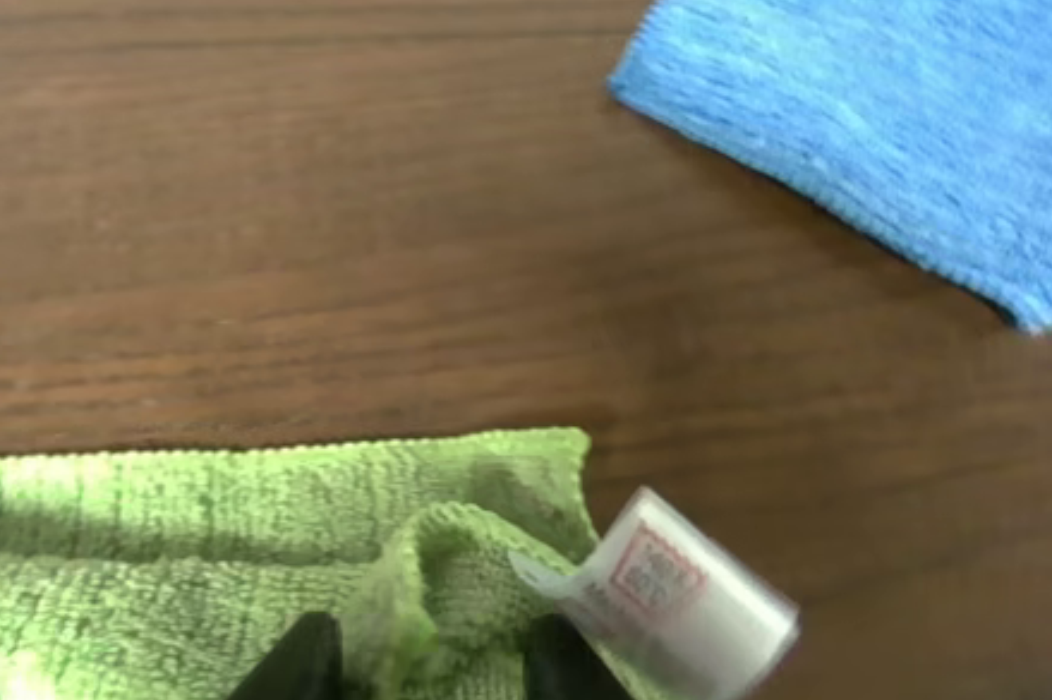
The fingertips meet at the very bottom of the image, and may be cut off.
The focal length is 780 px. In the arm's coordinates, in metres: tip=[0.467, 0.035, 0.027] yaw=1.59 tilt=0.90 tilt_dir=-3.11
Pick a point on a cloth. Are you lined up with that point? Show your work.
Cloth: at (962, 94)
Where the gripper would land if lowered straight down: (432, 690)
Offset right in the image ≈ 0.112 m
Offset up in the image ≈ 0.120 m
Image right, in the arm's axes = (cos(yaw), sin(yaw)) = (cos(1.59), sin(1.59)) = (-0.019, 1.000)
Image up, in the arm's axes = (-sin(yaw), cos(yaw)) = (-1.000, -0.019)
Move = offset right * image right + offset up * image up = 0.112 * (-0.019, 1.000) + 0.120 * (-1.000, -0.019) = (-0.122, 0.110) m
Target = tip + move = (0.467, 0.035) + (-0.122, 0.110) = (0.345, 0.145) m
Distance to move = sqrt((-0.122)^2 + 0.110^2) = 0.164 m
Lined up (within 0.02 m)? 0.164 >= 0.02, so no
